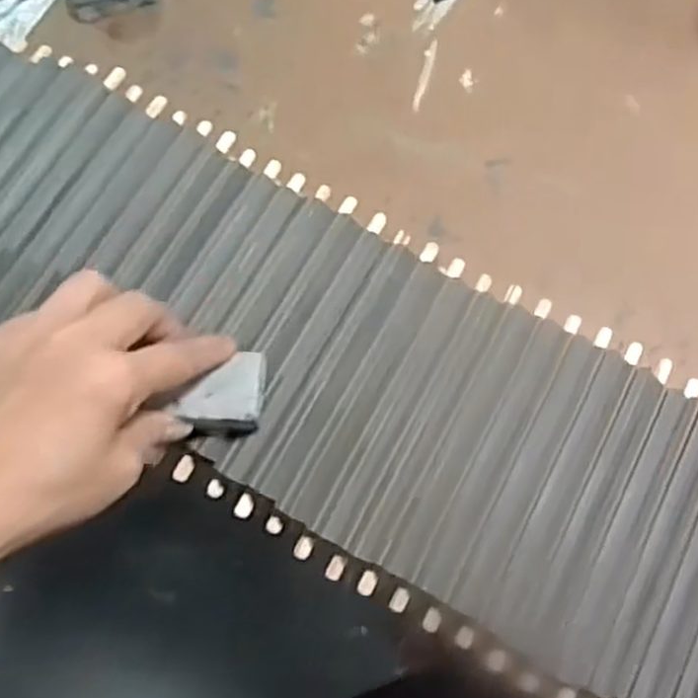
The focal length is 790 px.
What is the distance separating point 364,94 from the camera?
597mm

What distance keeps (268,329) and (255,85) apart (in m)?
0.260

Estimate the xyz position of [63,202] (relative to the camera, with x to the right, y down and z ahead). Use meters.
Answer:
(-0.165, -0.089, 0.498)

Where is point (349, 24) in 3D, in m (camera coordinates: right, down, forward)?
(0.003, -0.258, 0.616)

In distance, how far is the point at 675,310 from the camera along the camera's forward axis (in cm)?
52.1

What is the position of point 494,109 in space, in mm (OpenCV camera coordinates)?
(111, -181, 574)

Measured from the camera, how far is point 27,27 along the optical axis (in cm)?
66.9

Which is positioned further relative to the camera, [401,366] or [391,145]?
[391,145]

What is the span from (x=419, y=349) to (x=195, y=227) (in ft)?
0.492

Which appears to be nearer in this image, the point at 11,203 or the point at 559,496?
the point at 559,496

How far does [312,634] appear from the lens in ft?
4.454

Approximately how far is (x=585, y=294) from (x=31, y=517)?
35.9cm

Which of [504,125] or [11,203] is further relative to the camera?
[504,125]

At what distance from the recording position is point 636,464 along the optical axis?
402mm

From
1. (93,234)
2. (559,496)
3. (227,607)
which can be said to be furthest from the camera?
(227,607)

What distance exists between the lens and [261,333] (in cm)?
44.9

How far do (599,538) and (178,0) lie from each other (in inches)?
20.80

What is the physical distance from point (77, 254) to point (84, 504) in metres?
0.183

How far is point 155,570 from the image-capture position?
1.454 metres

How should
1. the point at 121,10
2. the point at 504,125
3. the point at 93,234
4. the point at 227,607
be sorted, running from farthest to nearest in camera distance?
the point at 227,607 > the point at 121,10 > the point at 504,125 > the point at 93,234

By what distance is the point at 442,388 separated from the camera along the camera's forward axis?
1.413 feet

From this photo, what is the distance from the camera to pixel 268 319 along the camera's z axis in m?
0.452

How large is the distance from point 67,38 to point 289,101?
0.604 feet
